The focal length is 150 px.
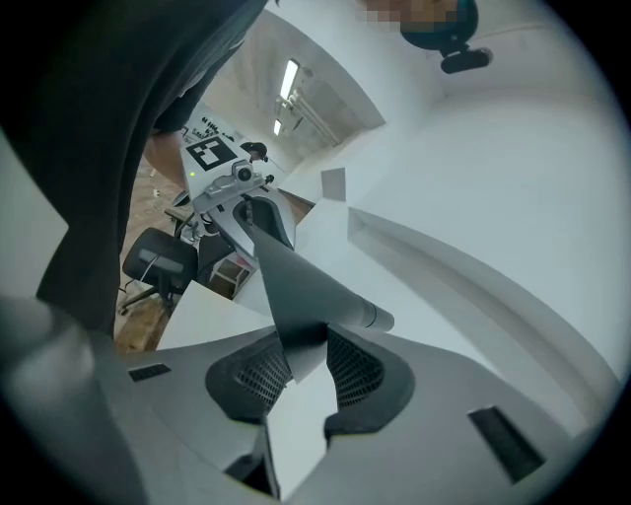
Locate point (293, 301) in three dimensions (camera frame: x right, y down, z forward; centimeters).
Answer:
(-1.4, 3.4, 9.6)

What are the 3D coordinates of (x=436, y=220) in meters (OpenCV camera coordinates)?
(0.416, -0.103, 0.421)

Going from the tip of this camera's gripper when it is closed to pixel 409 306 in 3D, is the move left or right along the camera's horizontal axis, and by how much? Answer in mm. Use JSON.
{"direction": "right", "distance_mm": 365}

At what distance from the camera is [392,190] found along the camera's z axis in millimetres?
666

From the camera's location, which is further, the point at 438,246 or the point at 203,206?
the point at 438,246

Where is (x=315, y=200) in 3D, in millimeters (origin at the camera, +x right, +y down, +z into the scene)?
(7, -526, 1527)

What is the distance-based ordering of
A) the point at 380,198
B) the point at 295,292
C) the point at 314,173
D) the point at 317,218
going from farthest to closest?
the point at 314,173, the point at 317,218, the point at 380,198, the point at 295,292

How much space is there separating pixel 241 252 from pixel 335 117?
348.8 cm

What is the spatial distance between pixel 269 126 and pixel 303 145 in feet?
5.416

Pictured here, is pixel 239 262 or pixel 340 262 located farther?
pixel 239 262

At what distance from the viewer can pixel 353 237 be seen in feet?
3.107

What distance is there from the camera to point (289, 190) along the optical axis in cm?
316.2

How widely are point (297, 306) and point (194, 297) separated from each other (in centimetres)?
58.4

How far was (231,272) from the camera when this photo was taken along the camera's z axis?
5.954 ft

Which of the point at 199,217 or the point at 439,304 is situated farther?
the point at 439,304

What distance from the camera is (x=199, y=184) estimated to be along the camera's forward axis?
14.1cm

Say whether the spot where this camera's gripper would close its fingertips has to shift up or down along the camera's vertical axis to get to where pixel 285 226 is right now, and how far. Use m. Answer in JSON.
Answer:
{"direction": "up", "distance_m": 0.082}

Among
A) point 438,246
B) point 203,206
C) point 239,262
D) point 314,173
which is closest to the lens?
point 203,206

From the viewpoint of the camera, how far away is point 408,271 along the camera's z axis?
1.852 feet

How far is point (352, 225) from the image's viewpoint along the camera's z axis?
0.934 metres

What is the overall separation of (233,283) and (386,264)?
174.7 centimetres

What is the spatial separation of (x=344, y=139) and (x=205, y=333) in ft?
11.354

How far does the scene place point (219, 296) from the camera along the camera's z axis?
56.3 centimetres

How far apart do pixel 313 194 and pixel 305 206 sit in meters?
0.374

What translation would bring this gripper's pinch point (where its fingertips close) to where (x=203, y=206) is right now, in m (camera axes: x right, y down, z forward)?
(-0.124, -0.105, 0.042)

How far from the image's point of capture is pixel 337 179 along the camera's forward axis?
898mm

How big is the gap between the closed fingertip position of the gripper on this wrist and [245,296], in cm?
128.2
